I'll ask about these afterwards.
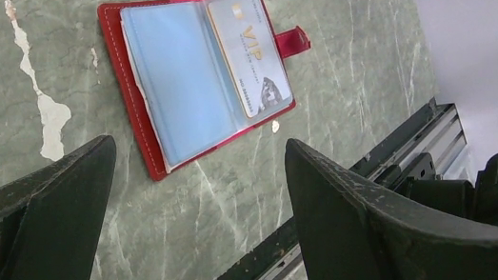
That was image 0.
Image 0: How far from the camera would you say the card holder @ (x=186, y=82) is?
23.5 cm.
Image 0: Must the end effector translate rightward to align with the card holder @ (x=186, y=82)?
Nope.
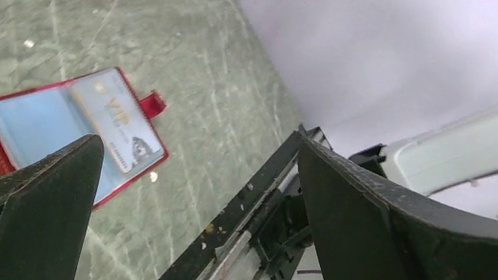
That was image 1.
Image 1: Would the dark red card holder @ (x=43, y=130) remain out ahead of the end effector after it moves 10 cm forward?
Nope.
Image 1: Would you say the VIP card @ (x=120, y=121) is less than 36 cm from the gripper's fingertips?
Yep.
